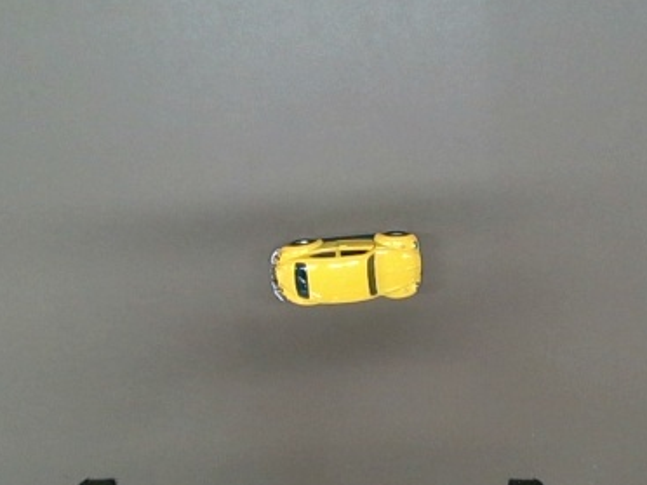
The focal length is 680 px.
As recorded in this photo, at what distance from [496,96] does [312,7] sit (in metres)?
0.144

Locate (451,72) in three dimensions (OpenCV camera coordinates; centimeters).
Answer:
(9.1, -12.1, 47.2)

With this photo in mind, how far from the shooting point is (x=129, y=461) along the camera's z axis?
0.545 m

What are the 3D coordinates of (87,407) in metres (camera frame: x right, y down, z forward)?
(-0.183, 0.129, 0.535)

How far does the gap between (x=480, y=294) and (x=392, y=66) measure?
0.599ft

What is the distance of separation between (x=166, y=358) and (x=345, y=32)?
0.278m

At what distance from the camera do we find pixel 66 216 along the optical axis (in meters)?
0.500

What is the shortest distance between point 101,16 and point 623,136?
1.243ft

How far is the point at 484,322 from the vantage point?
0.516m

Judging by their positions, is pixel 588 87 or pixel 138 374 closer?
pixel 588 87

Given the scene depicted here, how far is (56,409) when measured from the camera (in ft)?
1.756

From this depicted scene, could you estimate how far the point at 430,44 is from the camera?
1.536 feet

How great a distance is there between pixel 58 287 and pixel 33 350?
0.180 feet

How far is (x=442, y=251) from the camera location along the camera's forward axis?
503mm

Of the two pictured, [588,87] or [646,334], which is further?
[646,334]

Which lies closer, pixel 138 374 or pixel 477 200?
pixel 477 200

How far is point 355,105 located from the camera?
1.571ft

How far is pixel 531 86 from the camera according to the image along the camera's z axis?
0.474 meters

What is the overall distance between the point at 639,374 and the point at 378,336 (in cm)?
21.2

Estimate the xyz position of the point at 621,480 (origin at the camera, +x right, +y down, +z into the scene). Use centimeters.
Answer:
(24.8, 19.8, 54.6)

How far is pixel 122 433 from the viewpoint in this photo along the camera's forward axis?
1.771 ft
